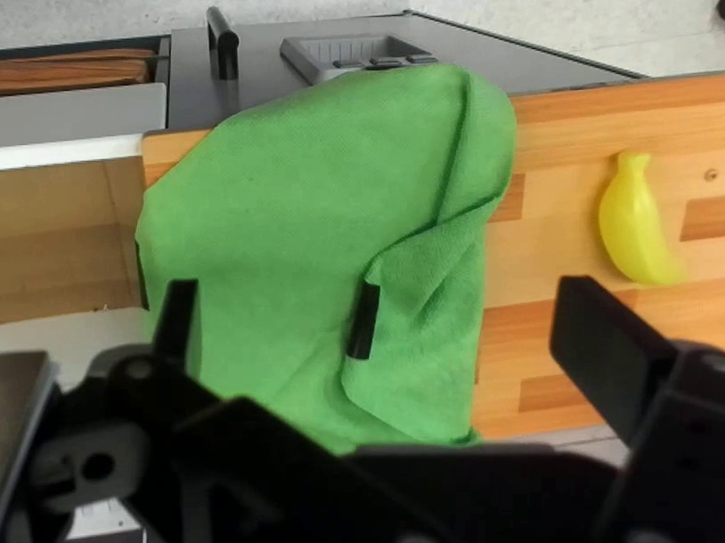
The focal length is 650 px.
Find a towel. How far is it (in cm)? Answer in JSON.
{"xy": [328, 200], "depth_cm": 38.0}
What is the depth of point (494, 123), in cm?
35.4
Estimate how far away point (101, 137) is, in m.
0.39
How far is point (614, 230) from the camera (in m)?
0.41
